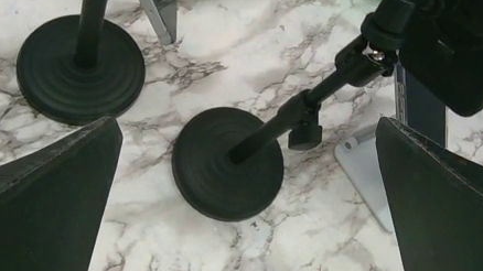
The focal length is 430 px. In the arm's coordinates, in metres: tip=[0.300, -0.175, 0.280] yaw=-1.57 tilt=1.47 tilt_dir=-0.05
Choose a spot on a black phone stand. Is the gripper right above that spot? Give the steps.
Black phone stand: pixel (81, 68)
Going straight down, the gripper lands at: (128, 259)
Offset right in the image ≈ -0.072 m
Offset up in the image ≈ 0.154 m
Image right, in the arm's axes = (cos(yaw), sin(yaw)) = (cos(-1.57), sin(-1.57)) = (0.001, -1.000)
Image up, in the arm's axes = (-sin(yaw), cos(yaw)) = (1.000, 0.001)
Move = offset right × image right + offset up × image up = -0.072 × (0.001, -1.000) + 0.154 × (1.000, 0.001) = (0.154, 0.072) m
Target = tip + move = (0.300, -0.175) + (0.154, 0.072) = (0.454, -0.103) m
Distance to move = √(0.154² + 0.072²) = 0.170 m
Lined up (within 0.02 m)? 0.170 ≥ 0.02, so no
